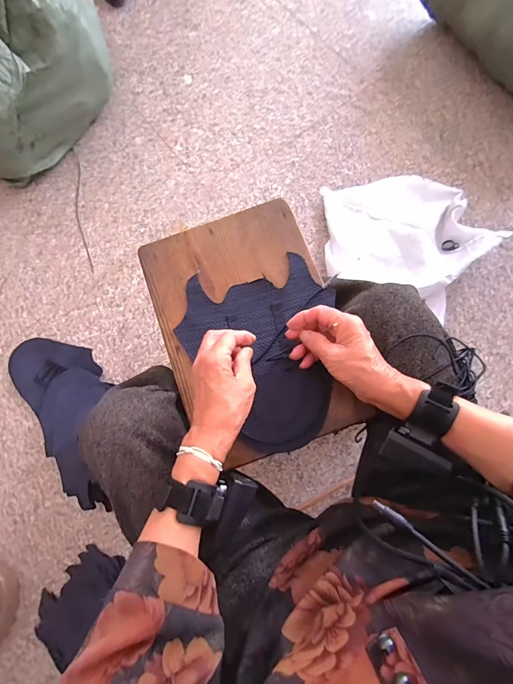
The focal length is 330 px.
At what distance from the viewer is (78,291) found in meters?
0.910

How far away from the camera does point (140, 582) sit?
25.6 centimetres

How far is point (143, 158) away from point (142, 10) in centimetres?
56.9

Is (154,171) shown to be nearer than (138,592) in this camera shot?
No

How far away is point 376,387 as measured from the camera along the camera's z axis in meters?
0.334

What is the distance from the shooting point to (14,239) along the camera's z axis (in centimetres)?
95.5

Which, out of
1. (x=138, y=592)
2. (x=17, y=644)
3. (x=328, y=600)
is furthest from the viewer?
(x=17, y=644)

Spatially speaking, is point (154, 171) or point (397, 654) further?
point (154, 171)

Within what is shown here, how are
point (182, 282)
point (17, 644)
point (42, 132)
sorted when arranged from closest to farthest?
point (182, 282), point (17, 644), point (42, 132)

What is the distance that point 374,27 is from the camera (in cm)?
106.8

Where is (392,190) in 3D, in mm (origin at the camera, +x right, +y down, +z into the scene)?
(361, -400, 886)

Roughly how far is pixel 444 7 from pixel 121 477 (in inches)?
55.17

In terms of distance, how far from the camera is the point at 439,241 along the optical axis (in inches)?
33.30

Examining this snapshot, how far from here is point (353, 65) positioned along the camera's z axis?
40.94 inches

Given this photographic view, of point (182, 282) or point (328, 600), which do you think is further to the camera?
point (182, 282)

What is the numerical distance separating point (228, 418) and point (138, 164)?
3.130 ft

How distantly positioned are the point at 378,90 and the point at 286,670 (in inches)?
51.45

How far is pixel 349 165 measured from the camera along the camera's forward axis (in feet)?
3.151

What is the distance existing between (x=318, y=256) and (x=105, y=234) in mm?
598

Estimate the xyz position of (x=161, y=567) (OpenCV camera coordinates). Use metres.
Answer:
(-0.077, 0.183, 0.266)

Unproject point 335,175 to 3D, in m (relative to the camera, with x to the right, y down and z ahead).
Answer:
(0.226, -0.470, 0.954)

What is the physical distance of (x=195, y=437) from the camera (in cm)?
32.4

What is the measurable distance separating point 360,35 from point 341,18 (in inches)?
3.79
